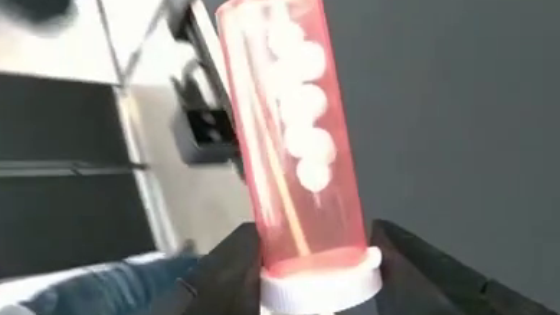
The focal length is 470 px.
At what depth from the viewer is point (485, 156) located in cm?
24.1

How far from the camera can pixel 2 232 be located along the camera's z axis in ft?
5.913

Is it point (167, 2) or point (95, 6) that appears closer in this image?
point (167, 2)

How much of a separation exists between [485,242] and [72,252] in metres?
1.979

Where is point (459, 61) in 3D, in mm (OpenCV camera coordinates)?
(96, -51, 250)

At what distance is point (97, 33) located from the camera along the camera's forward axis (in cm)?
282.5

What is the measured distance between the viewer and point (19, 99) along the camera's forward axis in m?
2.131

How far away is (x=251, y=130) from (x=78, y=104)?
8.028 ft

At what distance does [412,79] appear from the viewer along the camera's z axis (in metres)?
0.272

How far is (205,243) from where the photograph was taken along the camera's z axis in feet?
6.493

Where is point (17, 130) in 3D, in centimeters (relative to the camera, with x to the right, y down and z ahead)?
(-118.1, -12.3, 205.8)

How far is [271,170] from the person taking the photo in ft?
0.323

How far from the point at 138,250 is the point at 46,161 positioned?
1.890 feet

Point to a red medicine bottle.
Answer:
(290,144)

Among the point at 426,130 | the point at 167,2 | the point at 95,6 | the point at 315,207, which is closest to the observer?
the point at 315,207

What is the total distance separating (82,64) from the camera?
8.597 feet

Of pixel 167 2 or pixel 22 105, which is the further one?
pixel 22 105

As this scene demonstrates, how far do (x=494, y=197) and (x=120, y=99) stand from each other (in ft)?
8.060
